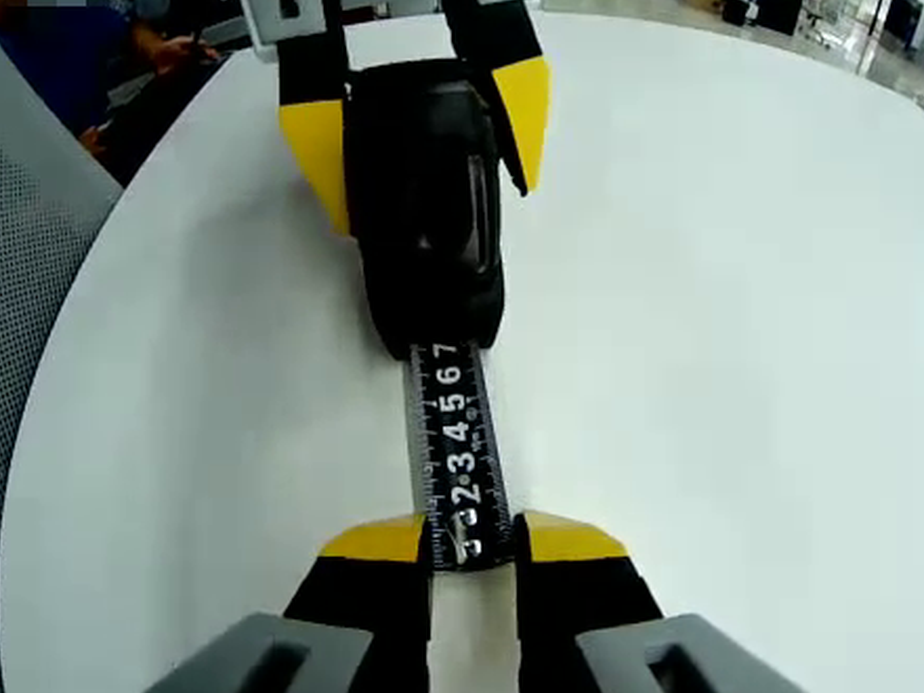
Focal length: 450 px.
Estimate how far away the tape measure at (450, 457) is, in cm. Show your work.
True size ≈ 2.2 cm
Edges: (419, 463), (495, 449)
Size in pixels = √((495 - 419)² + (463 - 449)²) = 77 px
Distance from the camera = focal length × true size / size in pixels = 450 × 2.2 / 77 = 12.9 cm
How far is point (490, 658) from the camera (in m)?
0.098
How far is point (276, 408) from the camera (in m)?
0.149
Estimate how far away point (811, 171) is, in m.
0.241
